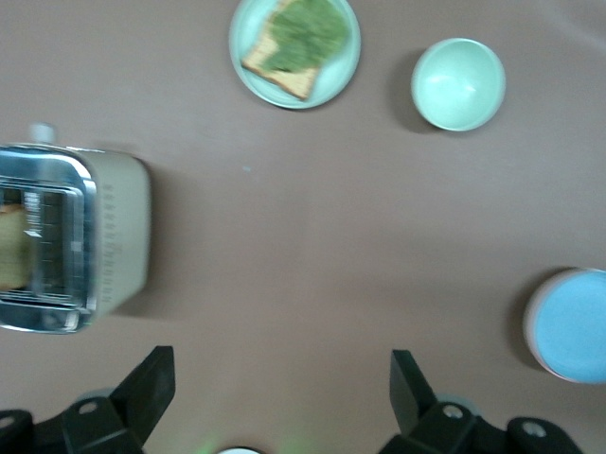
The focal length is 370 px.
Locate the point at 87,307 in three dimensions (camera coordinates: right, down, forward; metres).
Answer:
(-0.294, 0.104, 0.490)

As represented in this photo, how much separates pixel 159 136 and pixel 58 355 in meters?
0.45

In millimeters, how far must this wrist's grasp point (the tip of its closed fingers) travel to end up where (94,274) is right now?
418

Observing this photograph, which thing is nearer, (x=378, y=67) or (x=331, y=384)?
(x=378, y=67)

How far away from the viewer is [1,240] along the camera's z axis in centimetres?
44.4

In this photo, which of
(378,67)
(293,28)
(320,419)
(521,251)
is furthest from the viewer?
(320,419)

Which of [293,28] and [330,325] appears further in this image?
[330,325]

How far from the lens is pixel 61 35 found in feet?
1.97

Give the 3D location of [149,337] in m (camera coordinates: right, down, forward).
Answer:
(-0.291, 0.197, 0.676)

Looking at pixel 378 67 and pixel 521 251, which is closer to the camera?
pixel 378 67

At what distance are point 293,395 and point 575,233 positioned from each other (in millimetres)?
587

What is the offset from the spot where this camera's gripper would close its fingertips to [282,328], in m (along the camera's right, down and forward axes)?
(-0.032, 0.116, 0.507)

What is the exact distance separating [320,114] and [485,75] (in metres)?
0.27

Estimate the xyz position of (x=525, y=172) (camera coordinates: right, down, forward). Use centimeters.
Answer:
(37.7, -10.0, 62.5)

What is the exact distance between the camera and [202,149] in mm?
625

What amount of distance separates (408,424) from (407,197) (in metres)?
0.55

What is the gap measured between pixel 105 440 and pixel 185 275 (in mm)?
599

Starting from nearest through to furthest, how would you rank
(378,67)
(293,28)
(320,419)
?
(293,28) < (378,67) < (320,419)

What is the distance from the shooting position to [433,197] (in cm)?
63.3

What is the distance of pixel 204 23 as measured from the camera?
0.59 meters

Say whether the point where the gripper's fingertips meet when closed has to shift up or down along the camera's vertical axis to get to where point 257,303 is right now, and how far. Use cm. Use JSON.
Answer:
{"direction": "down", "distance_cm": 6.8}

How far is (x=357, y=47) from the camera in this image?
0.60 meters

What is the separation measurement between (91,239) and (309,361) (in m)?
0.42

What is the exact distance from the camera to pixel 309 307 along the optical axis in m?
0.67

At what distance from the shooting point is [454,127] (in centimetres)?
58.7

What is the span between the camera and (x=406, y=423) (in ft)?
0.40

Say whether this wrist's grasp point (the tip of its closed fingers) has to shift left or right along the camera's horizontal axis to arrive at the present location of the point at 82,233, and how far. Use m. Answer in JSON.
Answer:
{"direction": "left", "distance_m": 0.277}
